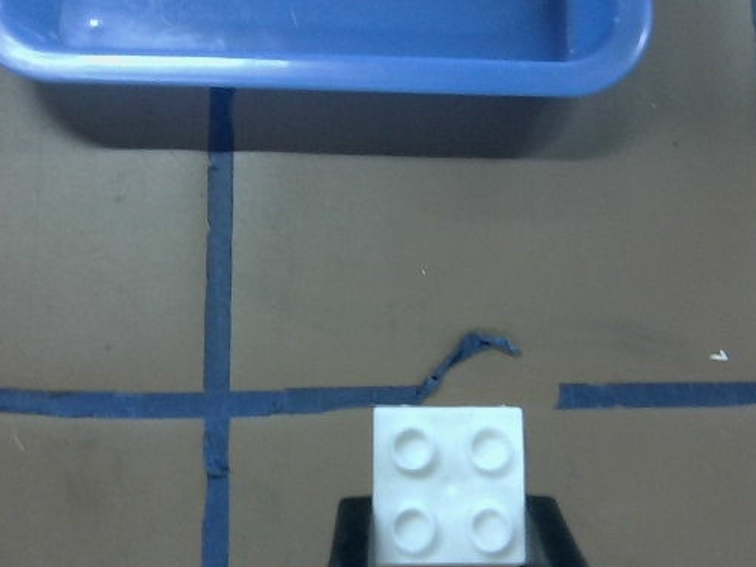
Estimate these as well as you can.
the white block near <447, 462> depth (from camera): 14.7 centimetres
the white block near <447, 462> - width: 3.1 centimetres
